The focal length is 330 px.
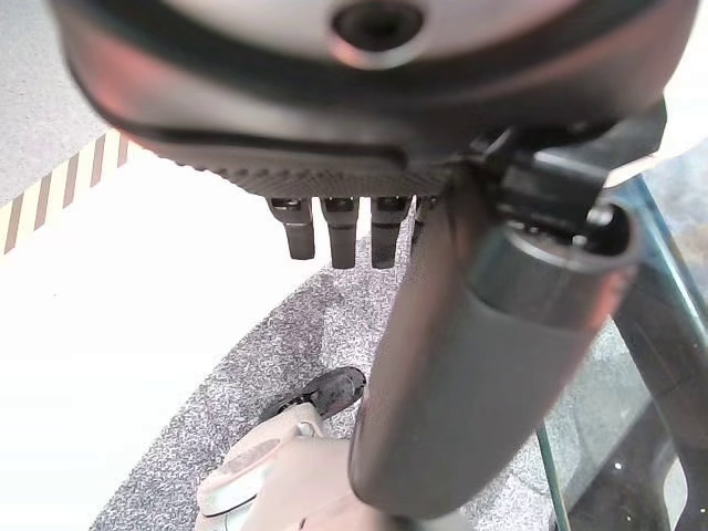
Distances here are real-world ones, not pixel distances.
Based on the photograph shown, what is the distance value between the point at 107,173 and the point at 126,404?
0.422 meters

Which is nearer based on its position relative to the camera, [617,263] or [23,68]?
[617,263]

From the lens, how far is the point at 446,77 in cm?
4.5

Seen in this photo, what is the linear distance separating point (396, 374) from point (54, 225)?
780mm

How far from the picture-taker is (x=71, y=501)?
487 millimetres

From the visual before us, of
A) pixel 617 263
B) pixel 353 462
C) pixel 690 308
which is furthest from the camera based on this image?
pixel 690 308

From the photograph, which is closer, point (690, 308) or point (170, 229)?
point (690, 308)

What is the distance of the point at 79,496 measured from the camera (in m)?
0.491

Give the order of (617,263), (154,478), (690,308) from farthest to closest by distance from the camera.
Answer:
(154,478)
(690,308)
(617,263)

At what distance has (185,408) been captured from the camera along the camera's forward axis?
1.757 ft

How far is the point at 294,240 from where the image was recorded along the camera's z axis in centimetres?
15.7

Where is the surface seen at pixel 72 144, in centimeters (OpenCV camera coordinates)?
(-56.5, -25.6, 63.0)

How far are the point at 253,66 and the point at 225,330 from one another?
604 millimetres

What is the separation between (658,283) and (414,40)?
0.443 meters

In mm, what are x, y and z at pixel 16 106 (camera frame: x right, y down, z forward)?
(-683, -333, 628)

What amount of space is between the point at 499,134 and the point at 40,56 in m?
1.013

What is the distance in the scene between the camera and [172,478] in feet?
1.670

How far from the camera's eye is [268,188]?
8.1cm

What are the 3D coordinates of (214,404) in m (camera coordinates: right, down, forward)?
(-0.252, 0.203, 0.543)

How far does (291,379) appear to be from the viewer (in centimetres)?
57.3

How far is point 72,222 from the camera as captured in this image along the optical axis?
596mm

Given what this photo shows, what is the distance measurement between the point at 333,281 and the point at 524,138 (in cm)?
59.2

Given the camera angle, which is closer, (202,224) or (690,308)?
(690,308)
